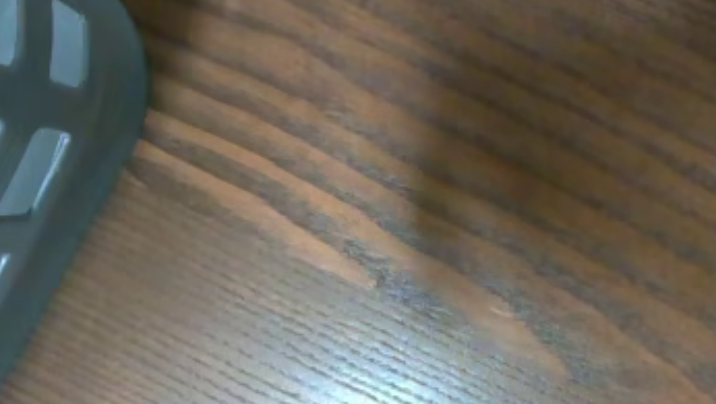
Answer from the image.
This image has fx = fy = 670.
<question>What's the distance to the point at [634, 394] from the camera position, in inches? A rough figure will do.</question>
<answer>7</answer>
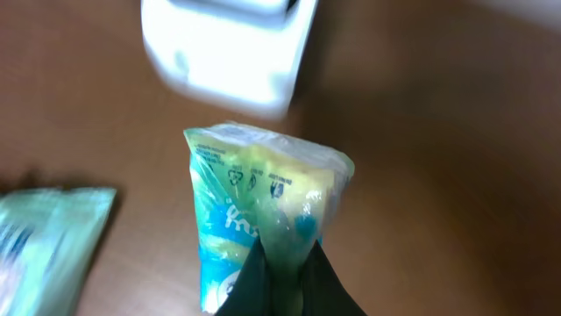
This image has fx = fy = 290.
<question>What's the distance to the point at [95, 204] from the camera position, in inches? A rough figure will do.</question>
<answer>7</answer>
